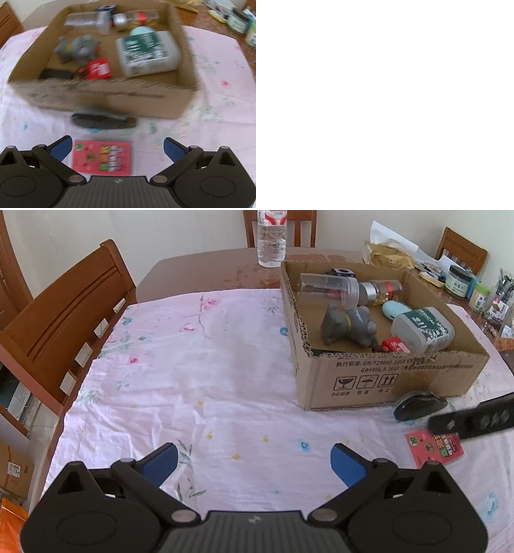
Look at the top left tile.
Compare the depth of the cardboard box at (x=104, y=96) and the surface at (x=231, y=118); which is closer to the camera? I'd say the cardboard box at (x=104, y=96).
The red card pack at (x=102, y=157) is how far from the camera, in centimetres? Close to 17.0 cm.
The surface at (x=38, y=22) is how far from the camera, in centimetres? That's 38.7 cm.
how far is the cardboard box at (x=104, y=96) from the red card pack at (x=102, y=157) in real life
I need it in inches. That's roughly 3.1 in.
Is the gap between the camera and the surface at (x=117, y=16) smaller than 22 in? yes
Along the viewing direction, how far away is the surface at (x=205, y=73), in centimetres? It's about 24.3 cm away.
